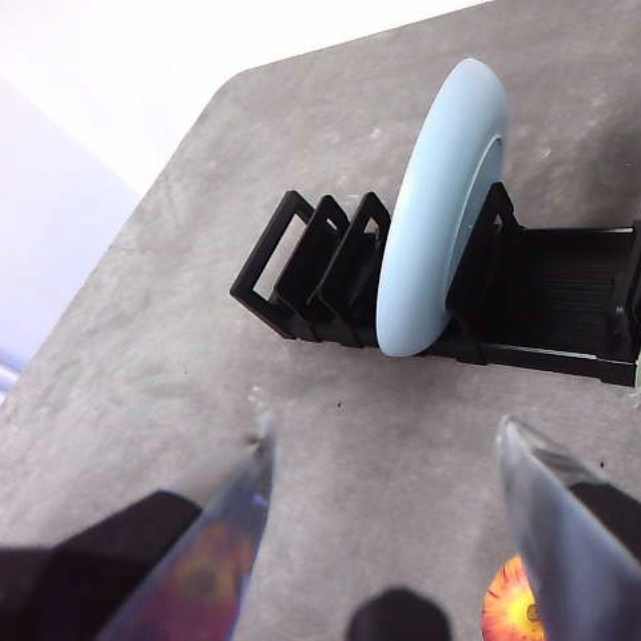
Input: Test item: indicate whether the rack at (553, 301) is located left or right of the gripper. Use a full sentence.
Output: The rack at (553, 301) lies to the gripper's right.
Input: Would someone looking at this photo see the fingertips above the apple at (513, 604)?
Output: Yes.
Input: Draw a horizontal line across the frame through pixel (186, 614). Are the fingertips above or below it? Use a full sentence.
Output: In the frame, the fingertips are above pixel (186, 614).
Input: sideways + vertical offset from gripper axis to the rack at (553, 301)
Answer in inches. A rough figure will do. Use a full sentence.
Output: The alignment correction needed for the rack at (553, 301) in the end effector's frame is 5 in right and 3 in down.
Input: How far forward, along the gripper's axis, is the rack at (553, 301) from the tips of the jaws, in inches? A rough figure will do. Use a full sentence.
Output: The approach depth from the fingertips to the rack at (553, 301) is about 12 in.
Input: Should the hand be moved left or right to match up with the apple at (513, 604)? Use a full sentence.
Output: To bring the tool in line with the apple at (513, 604), nudge it right.
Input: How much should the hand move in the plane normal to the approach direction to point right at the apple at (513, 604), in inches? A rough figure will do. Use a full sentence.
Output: The sideways and vertical offset from the gripper's axis to the apple at (513, 604) is 2 in right and 6 in down.
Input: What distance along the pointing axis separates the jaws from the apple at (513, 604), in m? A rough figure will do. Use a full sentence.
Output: Along where the gripper points, the separation between its tips and the apple at (513, 604) is 0.11 m.
